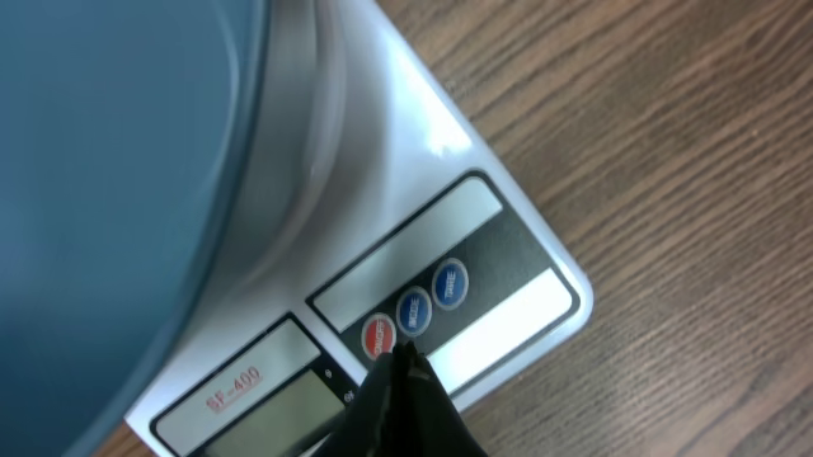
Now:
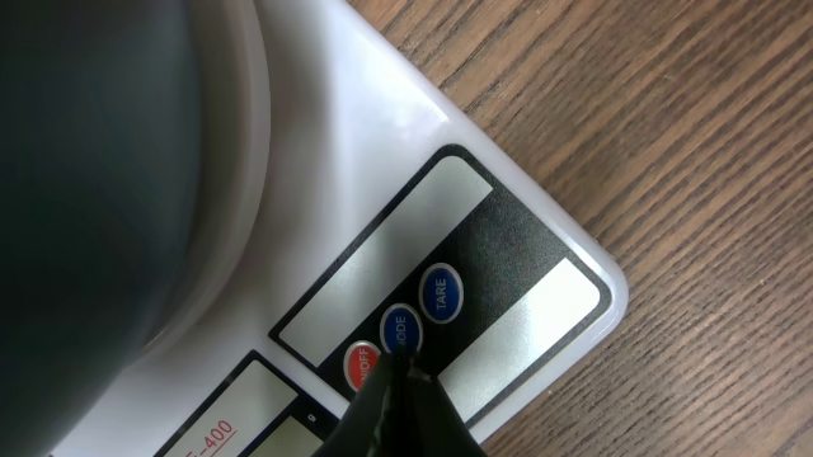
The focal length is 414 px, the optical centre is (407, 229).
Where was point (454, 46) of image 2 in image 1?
[484, 90]
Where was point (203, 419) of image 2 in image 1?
[236, 363]
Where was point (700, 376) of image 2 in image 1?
[639, 377]
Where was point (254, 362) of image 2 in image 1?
[288, 320]
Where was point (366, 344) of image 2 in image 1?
[384, 317]
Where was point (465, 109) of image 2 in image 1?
[488, 141]
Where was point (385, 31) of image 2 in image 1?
[433, 69]
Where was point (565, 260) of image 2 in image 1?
[550, 271]
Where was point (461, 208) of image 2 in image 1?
[476, 219]
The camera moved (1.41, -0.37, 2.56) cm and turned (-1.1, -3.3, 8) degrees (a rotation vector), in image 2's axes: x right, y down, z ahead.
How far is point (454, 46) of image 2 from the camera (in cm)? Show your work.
Match in image 1: (484, 90)
Lens distortion: small
With the camera's turn undone = (484, 90) rotated by (1.1, 3.3, -8) degrees = (488, 68)
Disparity in x = 488 - 454 = 34 px
Pixels from centre = 488 - 407 = 81 px
Depth = (focal length * move right - pixels from centre * move ahead) / disparity = (414 * 1.41 - 81 * 2.56) / 34 = (583.74 - 207.36) / 34 = 376.38 / 34 = 11.1 cm
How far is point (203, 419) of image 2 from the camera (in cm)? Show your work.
Match in image 1: (236, 363)
Lens distortion: small
With the camera's turn undone = (236, 363) rotated by (1.1, 3.3, -8) degrees = (283, 372)
Disparity in x = 283 - 203 = 80 px
Pixels from centre = 283 - 407 = -124 px
Depth = (focal length * move right - pixels from centre * move ahead) / disparity = (414 * 1.41 - (-124) * 2.56) / 80 = (583.74 - (-317.44)) / 80 = 901.18 / 80 = 11.3 cm
